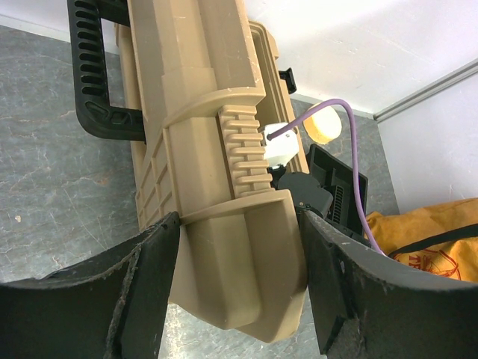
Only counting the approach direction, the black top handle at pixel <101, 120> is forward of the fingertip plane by 9.5 centimetres.
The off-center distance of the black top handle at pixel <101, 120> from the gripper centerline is 10.4 centimetres left.
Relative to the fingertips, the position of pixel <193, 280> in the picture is lower.
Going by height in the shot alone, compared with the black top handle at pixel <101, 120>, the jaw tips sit lower.
